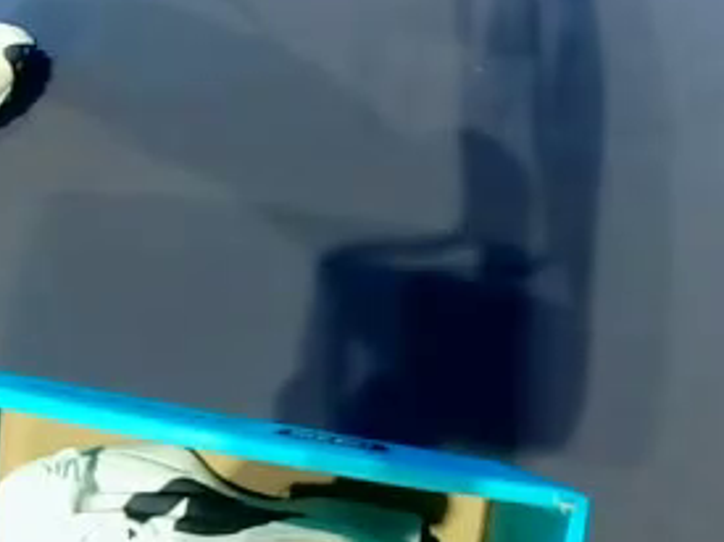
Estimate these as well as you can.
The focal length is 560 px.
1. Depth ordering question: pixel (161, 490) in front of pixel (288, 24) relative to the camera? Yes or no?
Yes
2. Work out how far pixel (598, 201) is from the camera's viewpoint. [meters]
About 0.38 metres
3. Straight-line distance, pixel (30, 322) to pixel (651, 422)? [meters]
About 0.46 metres
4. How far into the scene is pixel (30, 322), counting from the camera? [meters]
About 0.36 metres
